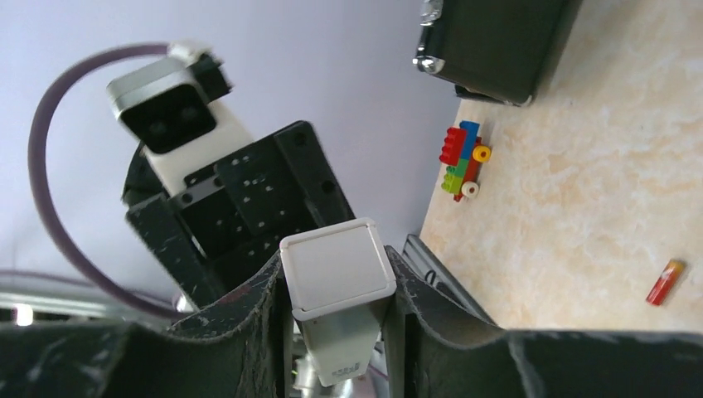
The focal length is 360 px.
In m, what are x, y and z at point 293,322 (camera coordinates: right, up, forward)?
(-0.019, -0.038, 0.113)

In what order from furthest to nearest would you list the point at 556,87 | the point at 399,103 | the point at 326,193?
the point at 399,103 → the point at 556,87 → the point at 326,193

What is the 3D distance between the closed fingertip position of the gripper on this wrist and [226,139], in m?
0.11

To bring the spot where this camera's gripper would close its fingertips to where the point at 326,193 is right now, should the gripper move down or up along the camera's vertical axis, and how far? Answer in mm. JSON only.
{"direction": "up", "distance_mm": 25}

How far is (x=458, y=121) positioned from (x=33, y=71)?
32.26 inches

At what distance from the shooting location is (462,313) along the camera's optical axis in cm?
8.1

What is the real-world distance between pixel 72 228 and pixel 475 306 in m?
0.81

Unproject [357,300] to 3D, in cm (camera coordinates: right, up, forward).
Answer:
(0.2, -2.7, 9.7)

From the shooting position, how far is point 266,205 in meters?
0.21

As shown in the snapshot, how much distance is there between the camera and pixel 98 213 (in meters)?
0.74

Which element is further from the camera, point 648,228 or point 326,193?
point 648,228

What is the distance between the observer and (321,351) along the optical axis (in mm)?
123

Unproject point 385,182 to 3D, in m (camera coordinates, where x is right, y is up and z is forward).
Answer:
(0.079, 0.043, 0.835)

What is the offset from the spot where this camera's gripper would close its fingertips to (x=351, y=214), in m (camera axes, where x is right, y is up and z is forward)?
(0.004, 0.013, 0.067)

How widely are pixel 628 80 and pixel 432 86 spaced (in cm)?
43.7

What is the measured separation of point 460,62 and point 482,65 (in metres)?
0.04

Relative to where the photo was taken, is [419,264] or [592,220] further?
[419,264]

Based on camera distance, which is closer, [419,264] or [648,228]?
[648,228]

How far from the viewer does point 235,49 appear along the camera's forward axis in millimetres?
701

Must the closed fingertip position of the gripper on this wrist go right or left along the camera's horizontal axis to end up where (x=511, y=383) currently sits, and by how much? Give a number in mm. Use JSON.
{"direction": "right", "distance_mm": 22}

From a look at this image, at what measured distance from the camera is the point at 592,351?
0.03m

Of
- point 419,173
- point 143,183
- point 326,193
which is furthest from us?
point 419,173

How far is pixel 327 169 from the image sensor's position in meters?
0.20

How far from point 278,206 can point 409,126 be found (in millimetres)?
637

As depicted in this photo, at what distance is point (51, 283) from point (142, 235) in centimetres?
81.8

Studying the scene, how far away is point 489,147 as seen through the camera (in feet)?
2.02

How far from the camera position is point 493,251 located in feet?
1.82
